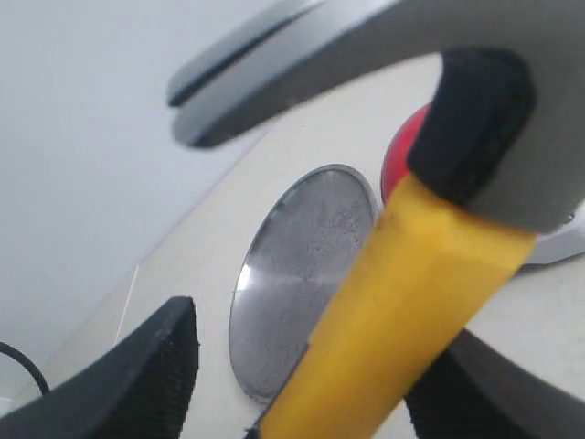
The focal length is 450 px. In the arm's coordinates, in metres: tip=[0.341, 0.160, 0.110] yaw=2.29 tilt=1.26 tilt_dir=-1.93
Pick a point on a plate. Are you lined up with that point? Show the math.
Plate: pixel (292, 284)
Spot straight below the gripper: (566, 403)
Gap right in the picture ≈ -0.197 m
Gap up in the picture ≈ 0.131 m
Picture right, in the arm's axes = (cos(yaw), sin(yaw)) = (cos(2.29), sin(2.29)) = (-0.659, 0.752)
Picture up, in the arm's axes = (-sin(yaw), cos(yaw)) = (-0.752, -0.659)
Move = gap right × picture right + gap up × picture up = -0.197 × (-0.659, 0.752) + 0.131 × (-0.752, -0.659) = (0.031, -0.234) m
Target = tip + move = (0.341, 0.160) + (0.031, -0.234) = (0.372, -0.074) m
Length of the move = √(0.031² + (-0.234)²) = 0.236 m
Lined up (within 0.02 m)? 0.236 ≥ 0.02, so no
